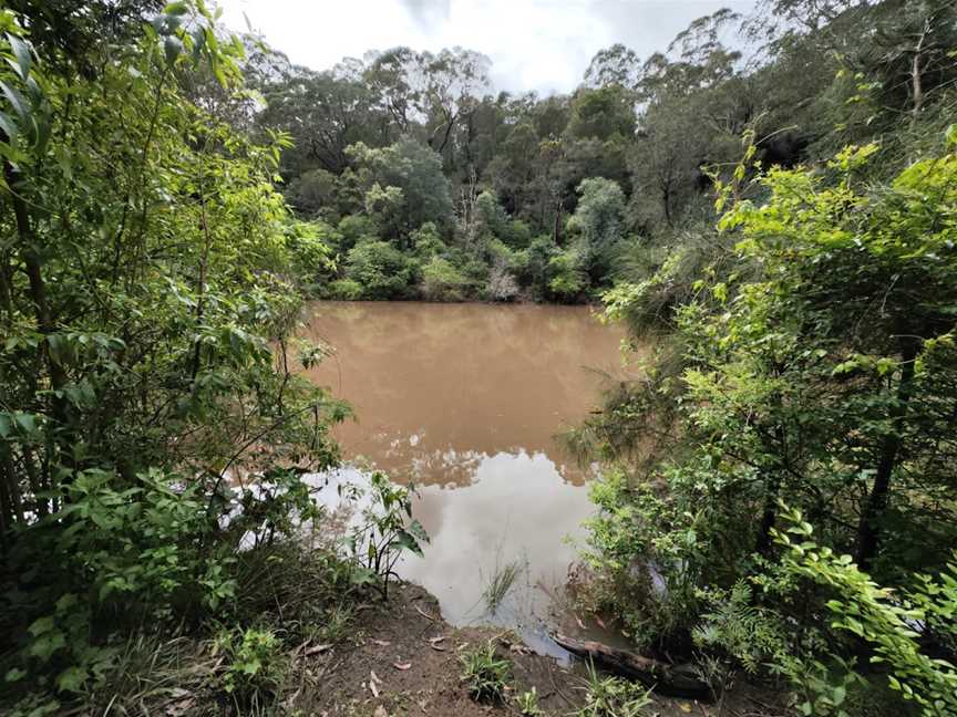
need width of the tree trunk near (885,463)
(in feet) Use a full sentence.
For the tree trunk near (885,463), the width is 0.3 feet.
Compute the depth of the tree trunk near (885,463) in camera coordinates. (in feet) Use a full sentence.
The tree trunk near (885,463) is at a depth of 7.8 feet.
